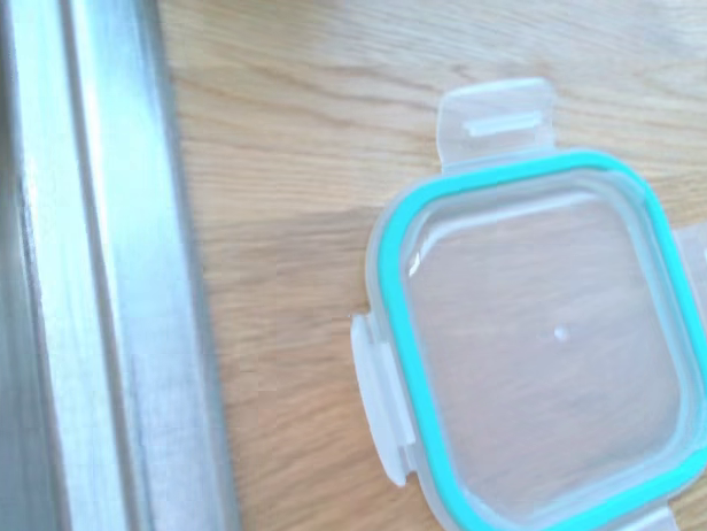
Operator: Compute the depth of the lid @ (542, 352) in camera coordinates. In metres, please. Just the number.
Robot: 0.244
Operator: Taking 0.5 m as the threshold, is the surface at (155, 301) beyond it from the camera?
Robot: no
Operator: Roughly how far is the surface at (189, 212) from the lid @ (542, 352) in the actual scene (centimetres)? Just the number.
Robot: 13.0
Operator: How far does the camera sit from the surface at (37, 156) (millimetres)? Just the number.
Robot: 195
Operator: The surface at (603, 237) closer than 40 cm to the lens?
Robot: yes
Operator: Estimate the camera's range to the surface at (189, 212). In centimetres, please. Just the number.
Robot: 20.9
